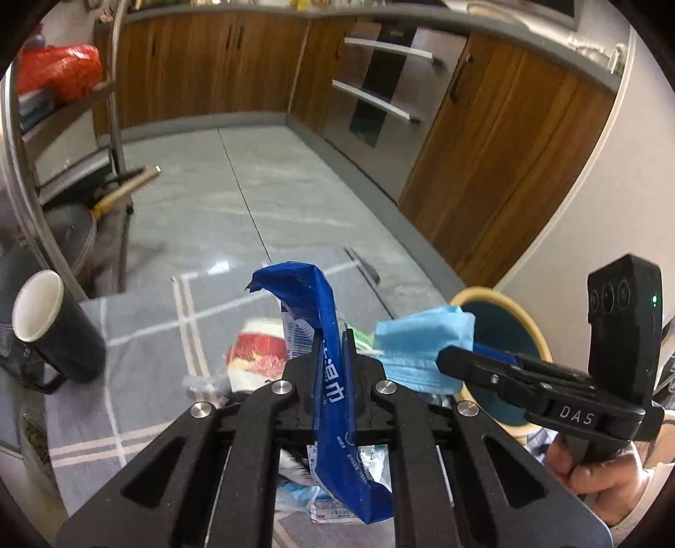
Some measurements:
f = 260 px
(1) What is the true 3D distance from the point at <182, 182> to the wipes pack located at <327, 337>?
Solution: My estimate is 100 cm.
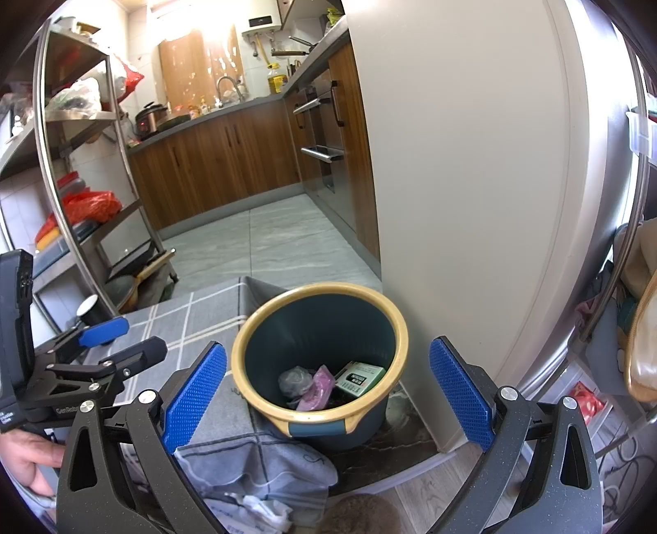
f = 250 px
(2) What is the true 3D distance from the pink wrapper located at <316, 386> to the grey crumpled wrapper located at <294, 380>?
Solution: My estimate is 5 cm.
